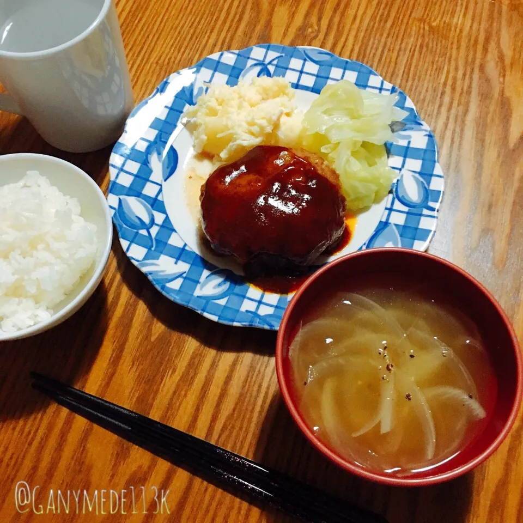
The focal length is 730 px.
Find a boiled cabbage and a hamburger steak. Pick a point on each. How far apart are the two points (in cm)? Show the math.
Boiled cabbage: at (353, 139), depth ~ 46.9 cm
Hamburger steak: at (273, 208), depth ~ 43.6 cm
Difference across the image ~ 7.0 cm
Depth difference = 46.9 - 43.6 = 3.3 cm
Total distance = sqrt(difference across the image**2 + depth difference**2) = sqrt(7.0**2 + 3.3**2) = 7.7 cm
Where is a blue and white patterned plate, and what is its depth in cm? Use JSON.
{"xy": [172, 150], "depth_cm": 48.3}
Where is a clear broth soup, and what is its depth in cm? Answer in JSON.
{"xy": [392, 377], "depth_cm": 36.7}
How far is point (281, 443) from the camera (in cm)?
40.6
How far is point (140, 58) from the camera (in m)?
0.529
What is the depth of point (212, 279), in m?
0.441
